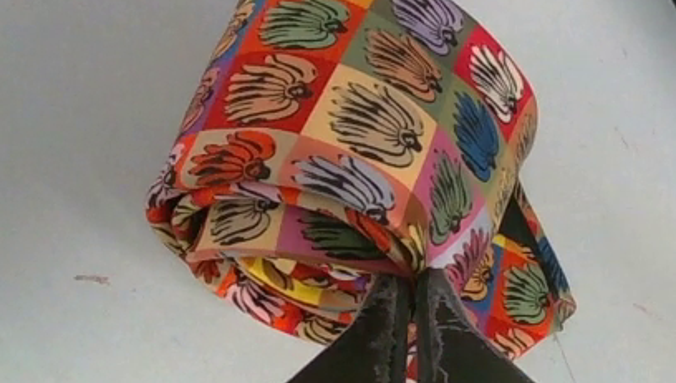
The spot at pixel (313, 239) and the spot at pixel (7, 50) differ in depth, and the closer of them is the spot at pixel (313, 239).
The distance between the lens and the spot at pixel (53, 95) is 18.6 cm.
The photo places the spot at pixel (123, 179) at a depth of 18.7 cm.
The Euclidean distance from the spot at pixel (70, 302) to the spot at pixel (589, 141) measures 17.9 cm.
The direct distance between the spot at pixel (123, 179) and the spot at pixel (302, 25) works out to 6.8 cm.
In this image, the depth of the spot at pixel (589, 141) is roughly 25.3 cm.
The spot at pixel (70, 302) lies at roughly 17.5 cm from the camera.
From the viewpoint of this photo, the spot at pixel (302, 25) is 14.8 cm away.
